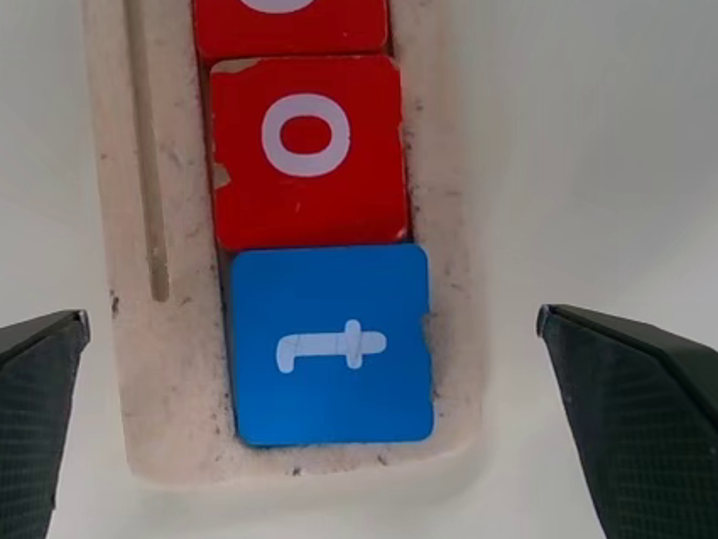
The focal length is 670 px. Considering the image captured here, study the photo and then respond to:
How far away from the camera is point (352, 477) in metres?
0.114

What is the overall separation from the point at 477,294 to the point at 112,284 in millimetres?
60

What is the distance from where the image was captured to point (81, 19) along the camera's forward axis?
0.376 ft

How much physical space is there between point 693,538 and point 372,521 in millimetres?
56

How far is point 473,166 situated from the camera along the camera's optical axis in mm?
115

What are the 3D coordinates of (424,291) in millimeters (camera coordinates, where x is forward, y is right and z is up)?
(107, 10, -3)

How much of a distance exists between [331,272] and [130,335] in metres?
0.034

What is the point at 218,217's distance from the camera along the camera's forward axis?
4.10 inches

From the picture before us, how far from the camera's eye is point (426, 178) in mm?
112

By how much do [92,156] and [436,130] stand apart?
60 mm

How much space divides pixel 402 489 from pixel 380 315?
32mm

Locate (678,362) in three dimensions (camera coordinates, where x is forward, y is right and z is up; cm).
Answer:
(7.6, 3.4, -1.0)

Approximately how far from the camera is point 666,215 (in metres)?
0.121

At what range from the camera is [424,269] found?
0.107 m

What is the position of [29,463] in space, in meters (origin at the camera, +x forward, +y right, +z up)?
(0.075, -0.039, -0.023)

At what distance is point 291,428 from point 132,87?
6.1cm

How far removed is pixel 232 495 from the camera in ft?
0.364

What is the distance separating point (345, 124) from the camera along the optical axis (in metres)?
0.107
